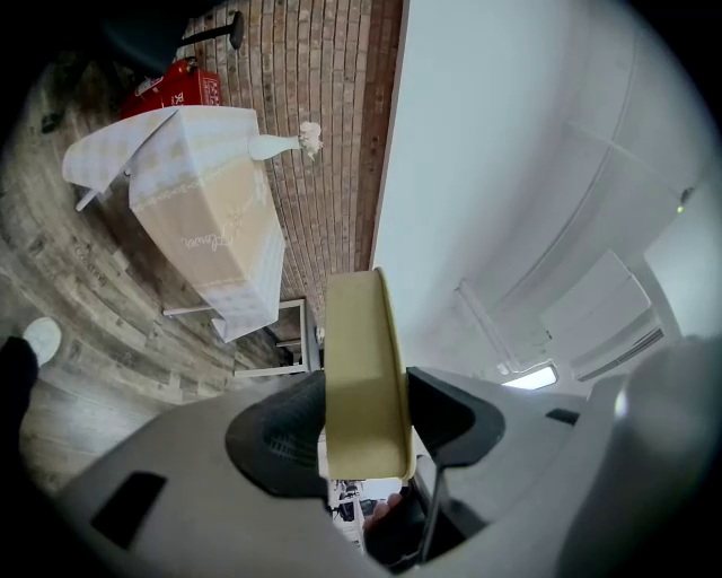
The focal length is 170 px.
Prompt: How far is pixel (317, 401) from me, looking through this camera?
Response: 0.08 metres

Prompt: Estimate the distance that separates pixel (234, 227) and pixel (512, 369).
Response: 2.57 metres

Prompt: Any idea how far pixel (431, 352) is from pixel (393, 349)?
Response: 3.98 metres

Prompt: How far is pixel (226, 360) from me, looking through this camera?
Response: 1.24 metres

Prompt: Does pixel (393, 349) lie farther from the camera than pixel (431, 352)? (Y/N)
Response: N

Prompt: which one closer to camera, pixel (234, 227) or pixel (467, 274)?
Response: Pixel (234, 227)

Prompt: Find the distance between pixel (512, 369) and the camera.
Response: 1.45 metres

